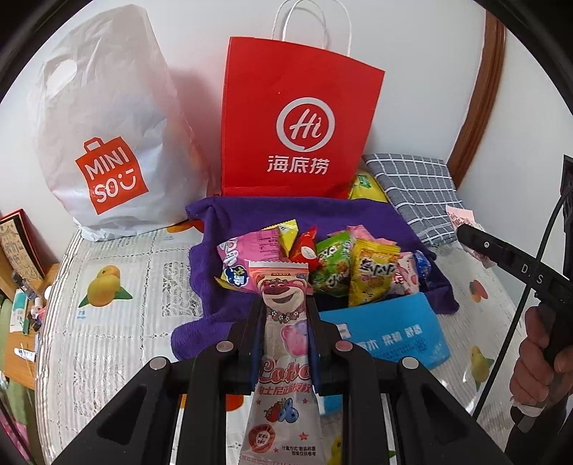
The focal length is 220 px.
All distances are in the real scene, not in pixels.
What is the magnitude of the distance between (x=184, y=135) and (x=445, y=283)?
41.9 cm

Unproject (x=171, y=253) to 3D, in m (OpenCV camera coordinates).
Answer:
(-0.150, 0.006, 0.270)

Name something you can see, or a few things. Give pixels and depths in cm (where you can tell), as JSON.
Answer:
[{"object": "red paper bag", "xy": [297, 129], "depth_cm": 26.9}, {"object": "purple towel", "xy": [250, 218], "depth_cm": 33.2}, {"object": "blue tissue pack", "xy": [390, 332], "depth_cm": 16.9}, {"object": "white Miniso plastic bag", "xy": [104, 136]}, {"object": "tall pink bear-print snack packet", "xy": [282, 357], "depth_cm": 8.5}]

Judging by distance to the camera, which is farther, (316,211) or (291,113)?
(316,211)

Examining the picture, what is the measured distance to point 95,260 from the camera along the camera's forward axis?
23.6 cm

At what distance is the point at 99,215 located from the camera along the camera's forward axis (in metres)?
0.223

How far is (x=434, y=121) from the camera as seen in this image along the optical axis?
1.341ft

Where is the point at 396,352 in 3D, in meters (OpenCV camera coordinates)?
(0.098, 0.089, 0.156)

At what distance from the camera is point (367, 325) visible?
0.570 ft

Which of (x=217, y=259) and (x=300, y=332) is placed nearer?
(x=300, y=332)

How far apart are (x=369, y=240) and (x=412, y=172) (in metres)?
0.325

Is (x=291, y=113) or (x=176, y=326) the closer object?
(x=176, y=326)

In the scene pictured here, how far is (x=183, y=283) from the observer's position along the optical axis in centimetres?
24.2

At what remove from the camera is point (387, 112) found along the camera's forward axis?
1.245 ft

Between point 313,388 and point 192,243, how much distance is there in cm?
26.0

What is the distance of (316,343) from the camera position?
3.14 inches

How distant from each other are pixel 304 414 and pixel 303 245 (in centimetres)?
19.6

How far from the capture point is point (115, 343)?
0.170 metres
